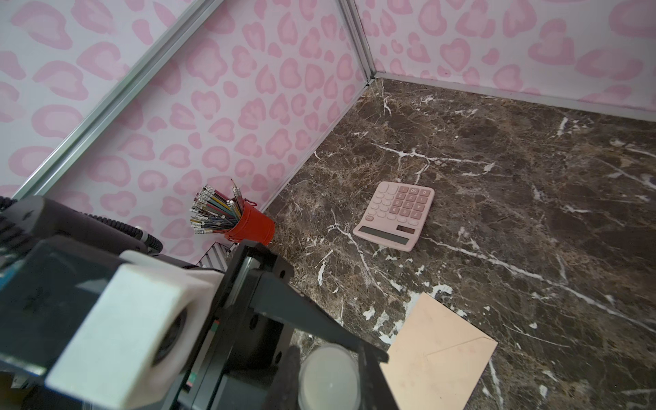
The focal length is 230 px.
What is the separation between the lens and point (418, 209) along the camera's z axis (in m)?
0.438

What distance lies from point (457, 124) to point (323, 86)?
407 mm

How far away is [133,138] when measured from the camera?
50.5 cm

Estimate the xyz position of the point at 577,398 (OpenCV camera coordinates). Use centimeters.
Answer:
(29.1, 20.8, 26.5)

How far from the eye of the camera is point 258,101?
2.051 feet

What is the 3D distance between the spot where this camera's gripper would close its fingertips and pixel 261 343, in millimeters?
70

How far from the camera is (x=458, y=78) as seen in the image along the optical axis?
1.859ft

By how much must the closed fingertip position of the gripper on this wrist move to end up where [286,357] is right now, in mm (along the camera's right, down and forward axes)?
(-12, -2, -16)

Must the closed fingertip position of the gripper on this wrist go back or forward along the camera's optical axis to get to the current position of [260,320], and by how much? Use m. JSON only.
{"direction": "forward", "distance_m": 0.046}

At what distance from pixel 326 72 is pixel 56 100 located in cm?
60.4

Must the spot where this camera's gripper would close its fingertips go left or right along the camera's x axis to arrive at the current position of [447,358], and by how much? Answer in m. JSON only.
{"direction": "right", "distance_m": 0.177}

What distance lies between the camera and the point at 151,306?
0.064 meters

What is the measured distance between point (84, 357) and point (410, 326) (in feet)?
1.320

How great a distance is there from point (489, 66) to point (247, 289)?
0.629 metres

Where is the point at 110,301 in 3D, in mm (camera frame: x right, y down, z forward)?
(-59, 25, 63)

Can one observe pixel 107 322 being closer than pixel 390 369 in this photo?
Yes

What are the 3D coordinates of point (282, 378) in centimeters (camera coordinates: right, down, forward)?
(-1.3, 4.9, 6.9)

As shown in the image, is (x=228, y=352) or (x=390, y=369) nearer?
(x=228, y=352)

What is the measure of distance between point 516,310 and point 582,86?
1.290 ft

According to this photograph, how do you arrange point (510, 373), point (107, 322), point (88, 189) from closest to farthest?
point (107, 322)
point (510, 373)
point (88, 189)

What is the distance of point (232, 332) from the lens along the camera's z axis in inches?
4.94

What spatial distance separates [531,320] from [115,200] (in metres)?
0.817

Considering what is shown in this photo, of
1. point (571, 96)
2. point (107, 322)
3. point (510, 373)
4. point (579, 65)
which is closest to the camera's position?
point (107, 322)

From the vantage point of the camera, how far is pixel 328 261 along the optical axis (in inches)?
19.89

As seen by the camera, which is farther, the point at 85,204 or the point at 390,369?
the point at 85,204

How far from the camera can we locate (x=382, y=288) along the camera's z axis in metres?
0.425

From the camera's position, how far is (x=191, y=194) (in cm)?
62.7
